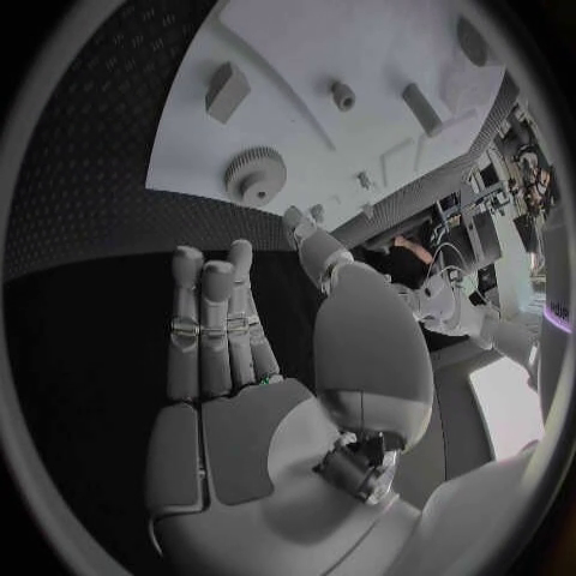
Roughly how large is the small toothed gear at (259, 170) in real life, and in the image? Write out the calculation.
Actual size ≈ 5.4 cm
Edges: (234, 199), (277, 152)
Apparent size = √((277 - 234)² + (199 - 152)²) = 64 px
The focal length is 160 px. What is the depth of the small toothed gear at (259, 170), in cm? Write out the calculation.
Depth = focal length · actual size / apparent size = 160 · 5.4 / 64 = 13.5 cm
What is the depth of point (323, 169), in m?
0.17
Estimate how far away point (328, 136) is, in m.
0.12
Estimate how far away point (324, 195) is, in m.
0.23
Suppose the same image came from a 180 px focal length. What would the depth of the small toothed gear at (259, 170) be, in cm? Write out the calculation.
Depth = focal length · actual size / apparent size = 180 · 5.4 / 64 = 15.2 cm
